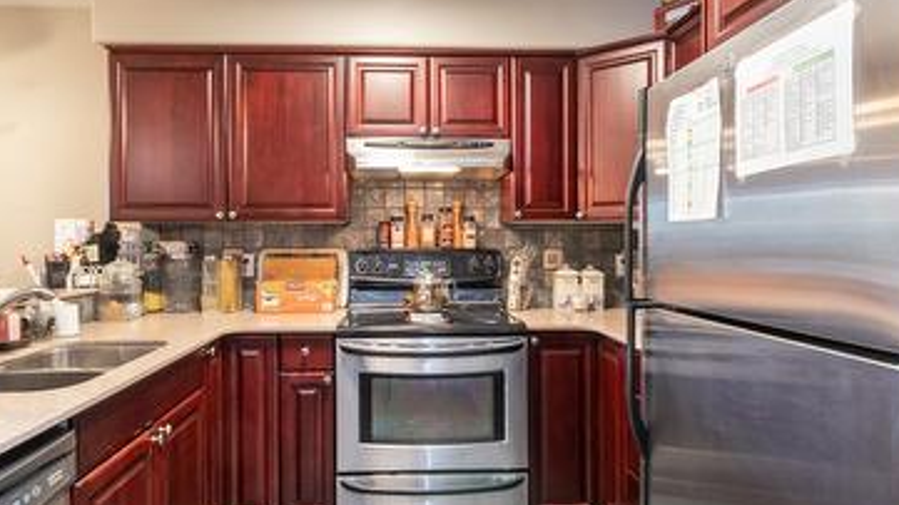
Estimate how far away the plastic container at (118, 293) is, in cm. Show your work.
Endpoints: (120, 259), (120, 320)
Real size ≈ 28.9 cm
Apparent size = 320 - 259 = 61 px
Focal length ≈ 600 px
Depth = focal length · real size / apparent size = 600 · 28.9 / 61 = 284.3 cm
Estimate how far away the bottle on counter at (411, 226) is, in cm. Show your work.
Endpoints: (411, 196), (412, 249)
Real size ≈ 27.3 cm
Apparent size = √((412 - 411)² + (249 - 196)²) = 53 px
Depth = focal length · real size / apparent size = 600 · 27.3 / 53 = 309.1 cm
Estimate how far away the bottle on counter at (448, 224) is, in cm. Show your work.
Endpoints: (446, 206), (446, 248)
Real size ≈ 22.1 cm
Apparent size = 248 - 206 = 42 px
Depth = focal length · real size / apparent size = 600 · 22.1 / 42 = 315.7 cm
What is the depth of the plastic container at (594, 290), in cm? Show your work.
Endpoints: (591, 264), (591, 310)
Real size ≈ 23.3 cm
Apparent size = 310 - 264 = 46 px
Depth = focal length · real size / apparent size = 600 · 23.3 / 46 = 303.9 cm
